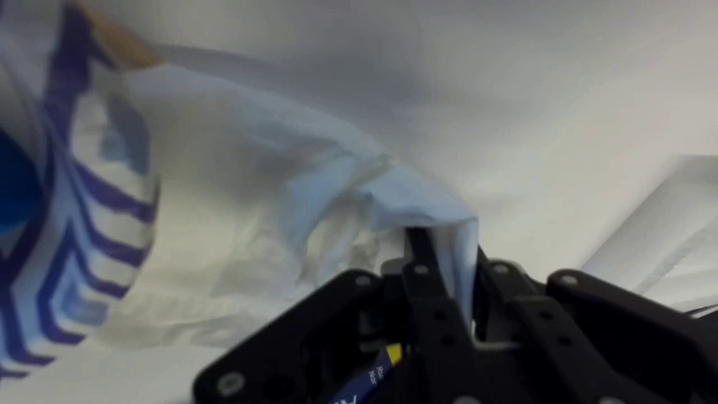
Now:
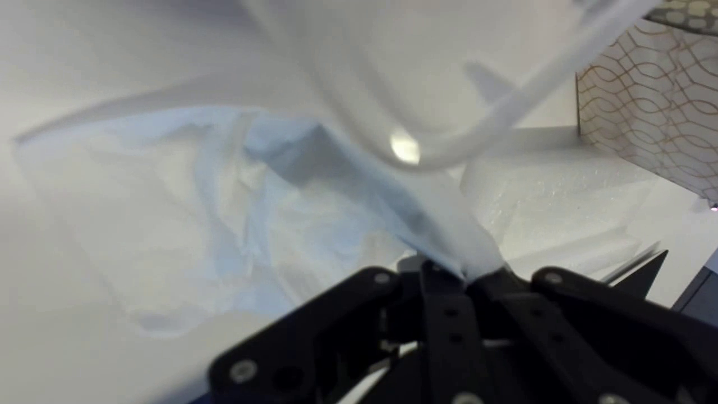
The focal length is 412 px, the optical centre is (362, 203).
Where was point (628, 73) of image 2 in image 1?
out of view
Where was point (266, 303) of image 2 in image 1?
hidden
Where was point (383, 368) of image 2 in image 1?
on the gripper
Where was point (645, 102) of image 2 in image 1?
out of view
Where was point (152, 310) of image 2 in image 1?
hidden
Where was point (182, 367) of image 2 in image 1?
hidden
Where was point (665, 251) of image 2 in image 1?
out of view
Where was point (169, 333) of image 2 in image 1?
hidden
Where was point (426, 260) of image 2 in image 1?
on the gripper
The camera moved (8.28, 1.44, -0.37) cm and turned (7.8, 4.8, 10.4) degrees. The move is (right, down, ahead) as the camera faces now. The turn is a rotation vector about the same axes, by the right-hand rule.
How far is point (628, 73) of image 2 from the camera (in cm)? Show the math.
Match in image 1: out of view, so can't triangulate
Depth by eye ≈ 21.8 cm
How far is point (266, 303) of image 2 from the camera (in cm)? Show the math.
Match in image 1: hidden, so can't triangulate
Depth by eye ≈ 22.3 cm
